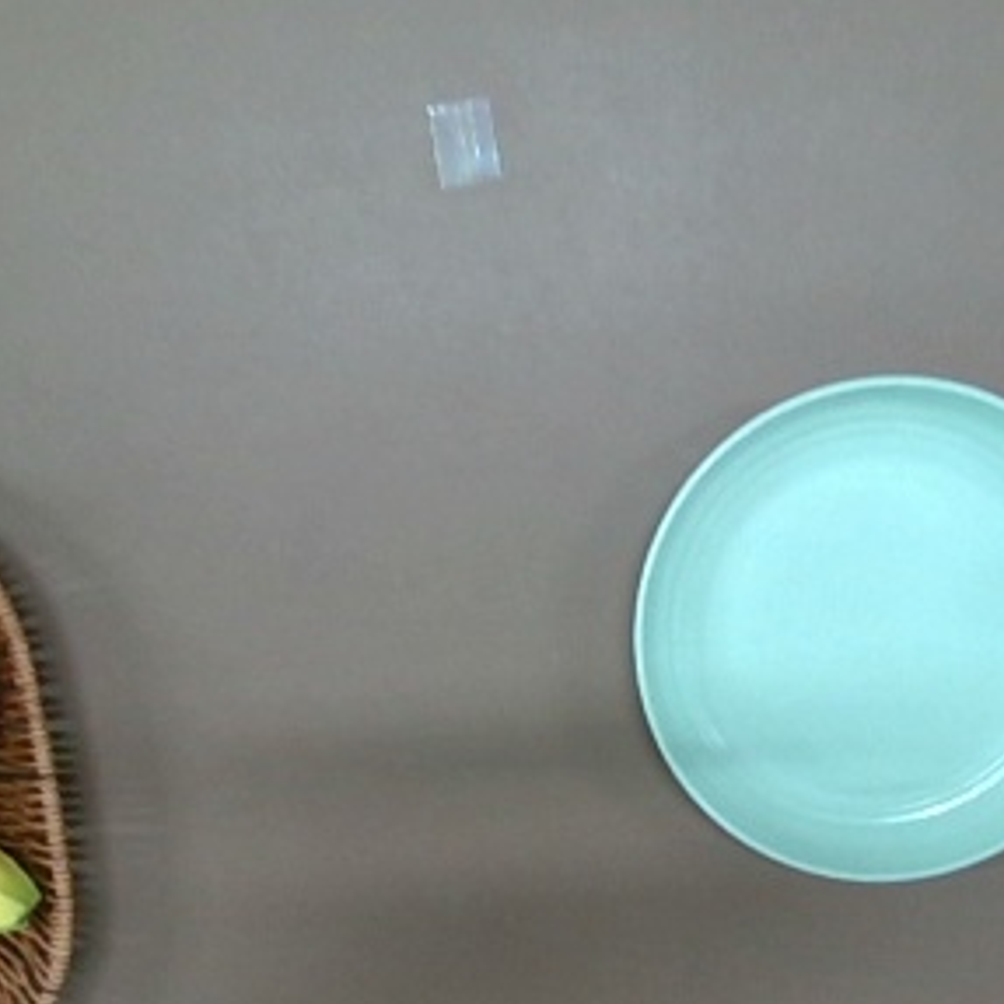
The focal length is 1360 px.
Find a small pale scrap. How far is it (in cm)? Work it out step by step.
Location: (463, 141)
Edge pixels: (455, 98), (473, 187)
Span in pixels = sqrt((473 - 455)^2 + (187 - 98)^2) = 91 px
True span ≈ 3.4 cm
Depth = focal length * true span / span in pixels = 1360 * 3.4 / 91 = 50.8 cm
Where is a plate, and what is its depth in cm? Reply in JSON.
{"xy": [890, 627], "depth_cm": 54.4}
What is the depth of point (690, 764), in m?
0.538
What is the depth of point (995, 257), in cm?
52.5
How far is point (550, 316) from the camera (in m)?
0.531
